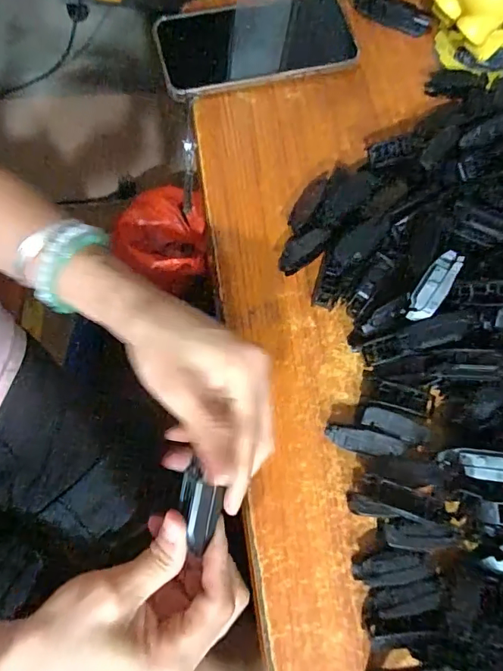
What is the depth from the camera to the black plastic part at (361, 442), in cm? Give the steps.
Opposite edges: (325, 434), (405, 450)
Real span across the line of sight ≈ 5.5 cm
Span in pixels = sqrt((405 - 325)^2 + (450 - 434)^2) = 82 px
Focal length ≈ 460 px
Depth = focal length * real span / span in pixels = 460 * 5.5 / 82 = 30.9 cm
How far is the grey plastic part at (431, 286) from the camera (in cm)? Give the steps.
Opposite edges: (456, 251), (411, 321)
Real span across the line of sight ≈ 5.4 cm
Span in pixels = sqrt((456 - 411)^2 + (321 - 251)^2) = 83 px
Depth = focal length * real span / span in pixels = 460 * 5.4 / 83 = 29.9 cm
